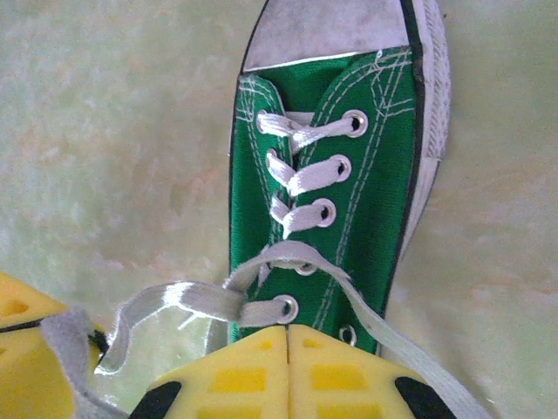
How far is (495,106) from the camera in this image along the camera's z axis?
5.10 inches

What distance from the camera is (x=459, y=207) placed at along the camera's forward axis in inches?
5.31

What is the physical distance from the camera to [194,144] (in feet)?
0.67

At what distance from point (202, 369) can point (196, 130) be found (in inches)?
6.33

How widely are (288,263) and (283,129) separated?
50 millimetres

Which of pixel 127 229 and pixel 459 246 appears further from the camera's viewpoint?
pixel 127 229

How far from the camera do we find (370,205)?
11.8 centimetres

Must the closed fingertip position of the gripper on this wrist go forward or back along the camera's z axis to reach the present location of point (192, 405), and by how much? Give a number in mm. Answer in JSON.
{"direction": "back", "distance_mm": 36}

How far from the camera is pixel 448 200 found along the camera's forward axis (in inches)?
5.39

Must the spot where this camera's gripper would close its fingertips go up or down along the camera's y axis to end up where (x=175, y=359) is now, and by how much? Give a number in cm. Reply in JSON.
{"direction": "down", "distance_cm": 5.5}

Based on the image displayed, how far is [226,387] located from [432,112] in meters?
0.10

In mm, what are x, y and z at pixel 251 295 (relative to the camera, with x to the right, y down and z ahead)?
(-10, 29, 115)

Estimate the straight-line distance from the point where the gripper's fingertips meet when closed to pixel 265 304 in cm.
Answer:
2.0

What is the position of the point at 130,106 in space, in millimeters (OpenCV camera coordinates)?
(-104, -71, 233)

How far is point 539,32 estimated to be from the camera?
124 mm

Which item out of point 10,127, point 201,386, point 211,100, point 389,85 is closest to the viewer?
point 201,386

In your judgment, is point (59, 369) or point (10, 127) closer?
point (59, 369)

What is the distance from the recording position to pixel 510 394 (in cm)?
12.5

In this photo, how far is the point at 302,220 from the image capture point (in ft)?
0.38

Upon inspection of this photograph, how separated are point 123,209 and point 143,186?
2.5 cm

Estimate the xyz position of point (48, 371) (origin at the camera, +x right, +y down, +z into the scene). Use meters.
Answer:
(-0.049, 0.034, 0.071)

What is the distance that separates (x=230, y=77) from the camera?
0.19m

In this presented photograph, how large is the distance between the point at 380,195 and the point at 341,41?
0.180 feet

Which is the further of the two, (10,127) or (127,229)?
(10,127)

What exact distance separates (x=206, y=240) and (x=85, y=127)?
0.485ft

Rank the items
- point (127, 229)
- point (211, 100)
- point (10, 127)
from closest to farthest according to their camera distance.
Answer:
point (211, 100) < point (127, 229) < point (10, 127)

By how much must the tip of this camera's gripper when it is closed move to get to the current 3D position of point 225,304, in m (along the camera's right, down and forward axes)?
(-0.019, -0.007, 0.013)
